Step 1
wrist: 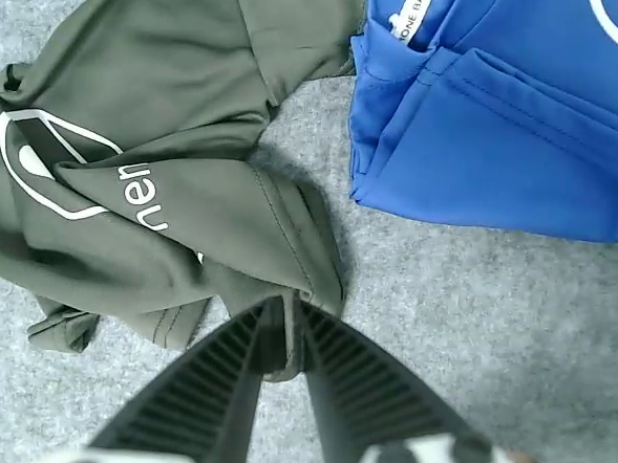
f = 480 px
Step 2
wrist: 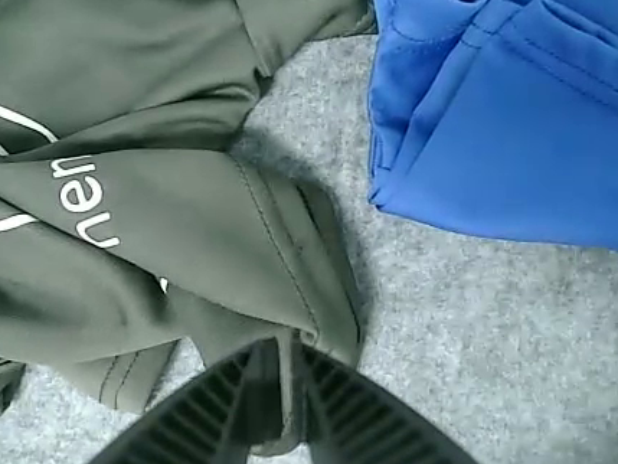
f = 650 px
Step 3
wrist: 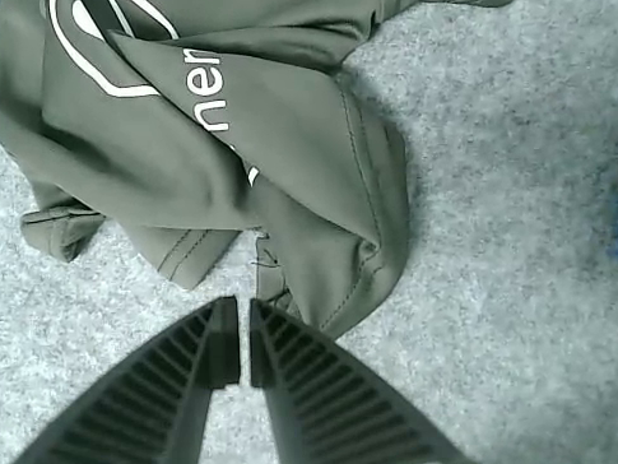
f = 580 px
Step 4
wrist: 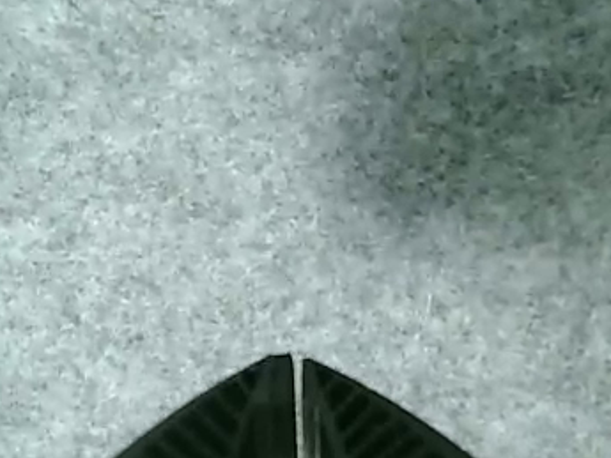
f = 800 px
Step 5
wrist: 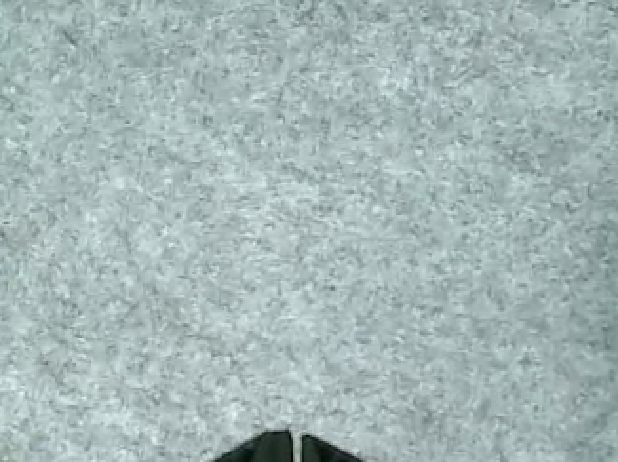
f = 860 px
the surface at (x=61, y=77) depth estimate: 23.8 cm
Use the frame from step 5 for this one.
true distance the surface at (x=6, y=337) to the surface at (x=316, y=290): 8.4 cm
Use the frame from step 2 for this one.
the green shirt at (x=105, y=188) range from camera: 18.6 cm
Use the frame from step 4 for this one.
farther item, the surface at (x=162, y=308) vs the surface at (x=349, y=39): The surface at (x=162, y=308)
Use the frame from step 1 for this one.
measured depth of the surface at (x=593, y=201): 19.3 cm
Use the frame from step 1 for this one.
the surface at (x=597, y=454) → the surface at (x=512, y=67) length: 17.9 cm
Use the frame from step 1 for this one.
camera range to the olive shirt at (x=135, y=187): 18.5 cm
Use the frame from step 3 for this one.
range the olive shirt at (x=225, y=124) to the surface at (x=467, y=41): 9.3 cm
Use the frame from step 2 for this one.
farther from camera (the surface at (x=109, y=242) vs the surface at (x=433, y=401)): The surface at (x=433, y=401)
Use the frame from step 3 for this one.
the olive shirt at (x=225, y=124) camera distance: 18.4 cm
